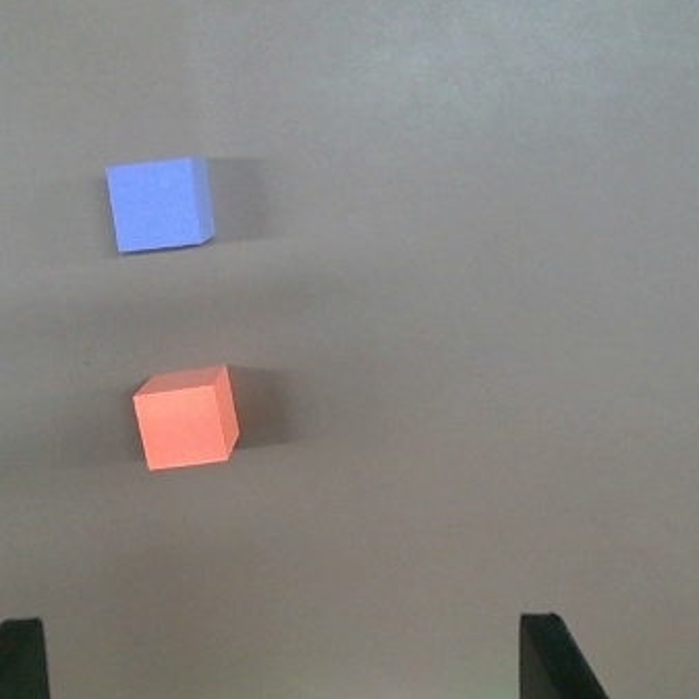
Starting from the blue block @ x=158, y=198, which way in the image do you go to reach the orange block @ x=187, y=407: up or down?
down
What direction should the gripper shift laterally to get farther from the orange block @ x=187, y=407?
right
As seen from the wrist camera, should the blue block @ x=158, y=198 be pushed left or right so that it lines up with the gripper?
right
